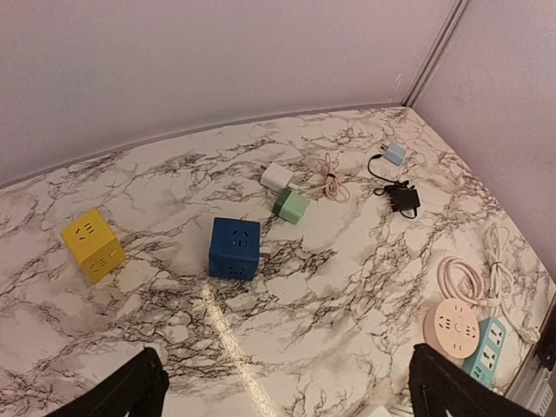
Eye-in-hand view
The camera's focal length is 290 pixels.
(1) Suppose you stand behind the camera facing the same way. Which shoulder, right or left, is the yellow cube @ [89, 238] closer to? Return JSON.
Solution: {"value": "left"}
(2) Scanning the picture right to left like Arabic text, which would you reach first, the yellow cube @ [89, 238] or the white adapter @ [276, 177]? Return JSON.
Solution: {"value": "the white adapter"}
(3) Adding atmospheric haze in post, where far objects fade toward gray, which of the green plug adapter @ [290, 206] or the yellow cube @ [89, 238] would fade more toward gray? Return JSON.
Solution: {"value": "the green plug adapter"}
